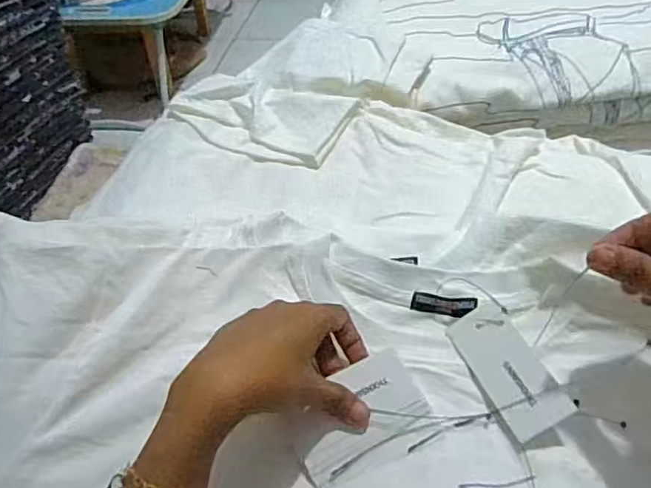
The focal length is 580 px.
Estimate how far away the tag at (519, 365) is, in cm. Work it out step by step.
Edge pixels: (467, 313), (551, 428)
True size ≈ 9.3 cm
Size in pixels = √((551 - 467)² + (428 - 313)²) = 142 px
Depth = focal length · true size / size in pixels = 580 · 9.3 / 142 = 38.0 cm
